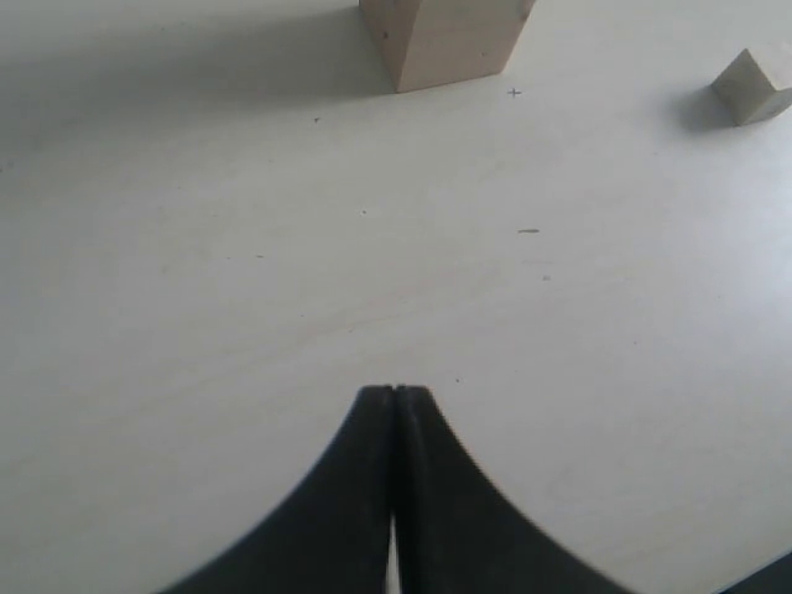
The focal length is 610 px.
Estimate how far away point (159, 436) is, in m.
0.30
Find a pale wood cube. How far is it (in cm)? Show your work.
Pixel: (755, 87)
Edge pixels: (752, 47), (752, 121)
Size in pixels = 121 - 47 = 74 px
Actual size ≈ 4.9 cm
Distance from the camera = focal length · actual size / size in pixels = 610 · 4.9 / 74 = 40.4 cm
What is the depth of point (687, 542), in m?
0.32
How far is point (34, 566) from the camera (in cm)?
27.2
